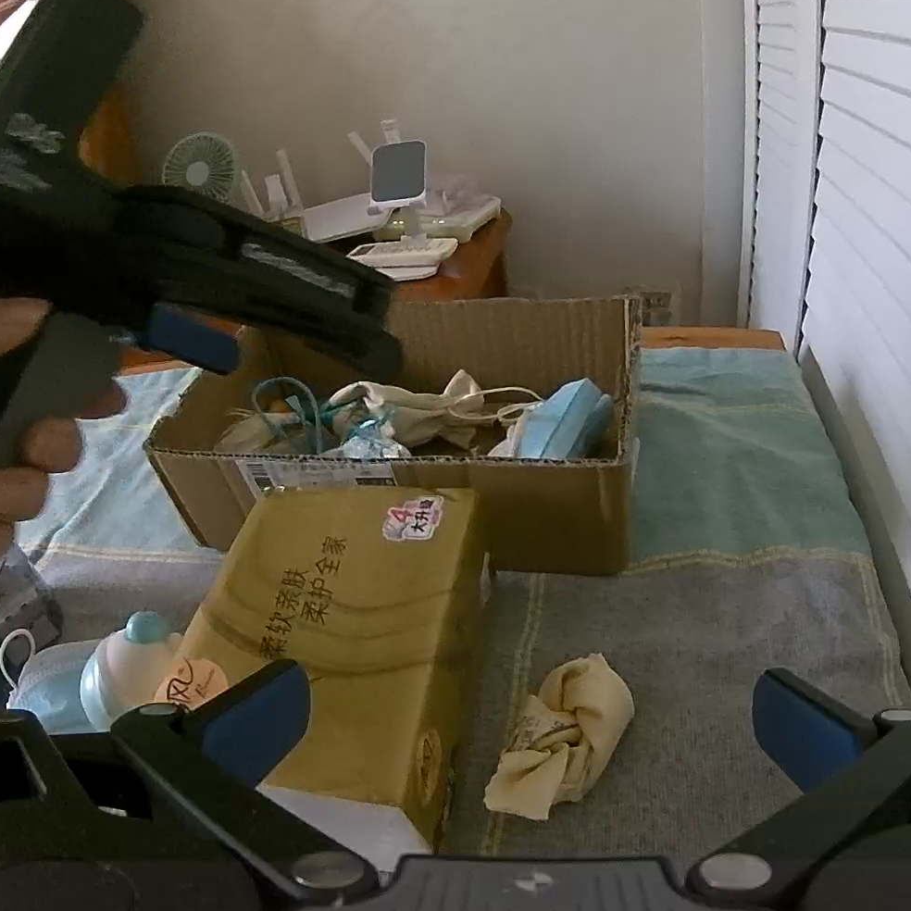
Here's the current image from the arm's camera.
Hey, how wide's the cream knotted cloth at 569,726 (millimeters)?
33 mm
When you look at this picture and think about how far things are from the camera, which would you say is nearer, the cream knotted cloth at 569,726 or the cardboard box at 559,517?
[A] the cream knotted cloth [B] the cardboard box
A
